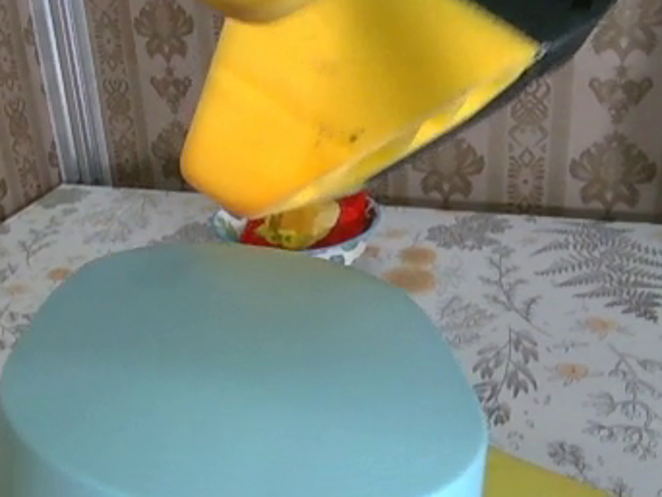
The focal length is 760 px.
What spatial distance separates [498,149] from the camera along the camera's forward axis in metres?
0.708

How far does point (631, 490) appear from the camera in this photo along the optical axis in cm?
38.4

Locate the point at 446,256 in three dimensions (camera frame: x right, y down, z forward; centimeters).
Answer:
(8.8, 0.5, 60.6)

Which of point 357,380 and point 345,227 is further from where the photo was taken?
point 345,227

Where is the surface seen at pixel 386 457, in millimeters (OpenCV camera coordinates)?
(4, 14, 53)

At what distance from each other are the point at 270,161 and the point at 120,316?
0.059 m

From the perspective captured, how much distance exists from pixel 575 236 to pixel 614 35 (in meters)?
0.169

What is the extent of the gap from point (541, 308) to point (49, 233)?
42.8 centimetres

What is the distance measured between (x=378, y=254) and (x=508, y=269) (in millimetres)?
98

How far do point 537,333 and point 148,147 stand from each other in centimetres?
48.2

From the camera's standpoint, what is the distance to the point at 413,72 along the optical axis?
12.5cm

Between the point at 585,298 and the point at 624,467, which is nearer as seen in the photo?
the point at 624,467

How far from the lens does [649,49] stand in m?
0.637

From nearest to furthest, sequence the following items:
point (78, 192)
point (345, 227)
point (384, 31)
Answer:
point (384, 31) < point (345, 227) < point (78, 192)

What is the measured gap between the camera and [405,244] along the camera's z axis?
0.627 meters

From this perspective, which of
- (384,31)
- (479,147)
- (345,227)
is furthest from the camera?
(479,147)

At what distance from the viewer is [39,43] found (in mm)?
751

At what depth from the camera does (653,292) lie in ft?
1.787

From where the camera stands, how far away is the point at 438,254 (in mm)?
610

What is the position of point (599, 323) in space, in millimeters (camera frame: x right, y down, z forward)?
(170, 47, 514)

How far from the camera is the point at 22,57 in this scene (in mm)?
730

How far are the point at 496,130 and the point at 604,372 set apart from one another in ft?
0.962
